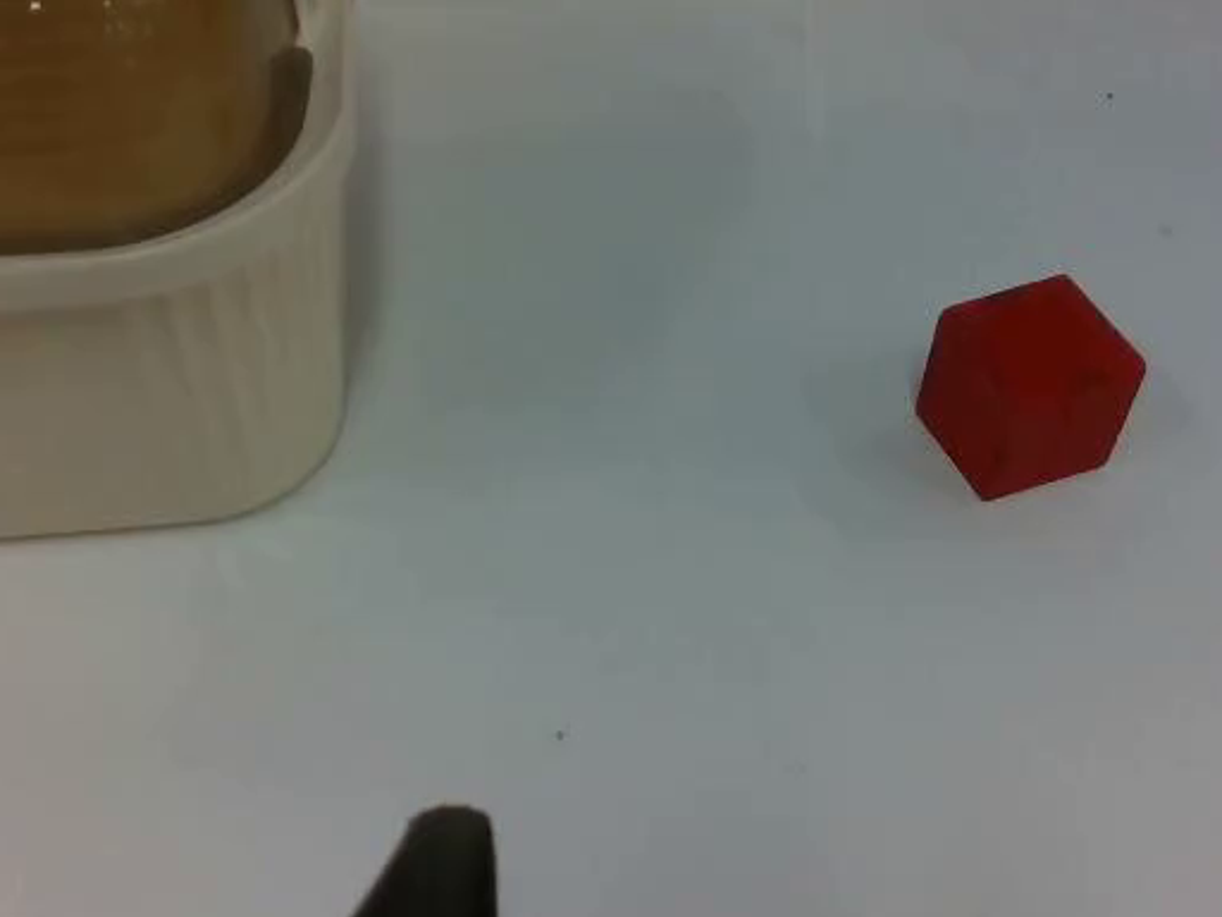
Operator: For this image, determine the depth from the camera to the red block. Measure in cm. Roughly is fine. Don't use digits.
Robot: Forty-eight centimetres.
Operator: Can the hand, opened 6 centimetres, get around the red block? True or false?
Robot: False.
